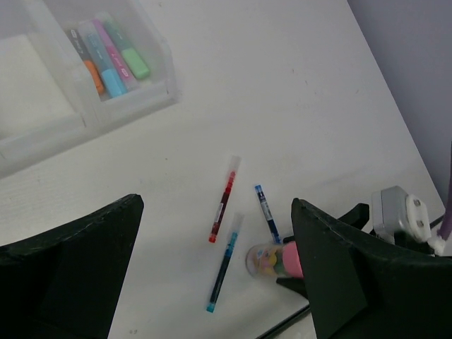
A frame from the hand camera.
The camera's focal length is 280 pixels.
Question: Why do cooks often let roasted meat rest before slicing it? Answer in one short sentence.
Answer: Resting helps the meat keep more of its juices when it is cut.

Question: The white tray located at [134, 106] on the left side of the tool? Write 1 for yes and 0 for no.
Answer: 1

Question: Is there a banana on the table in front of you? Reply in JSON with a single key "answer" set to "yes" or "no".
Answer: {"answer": "no"}

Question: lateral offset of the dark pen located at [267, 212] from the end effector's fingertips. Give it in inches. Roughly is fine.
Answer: Right: 3 inches.

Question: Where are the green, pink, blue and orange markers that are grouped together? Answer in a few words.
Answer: In the clear-white plastic container

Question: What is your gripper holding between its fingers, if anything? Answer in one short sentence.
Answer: The gripper isn't holding anything between its fingers.

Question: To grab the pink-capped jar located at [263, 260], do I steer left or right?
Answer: Right.

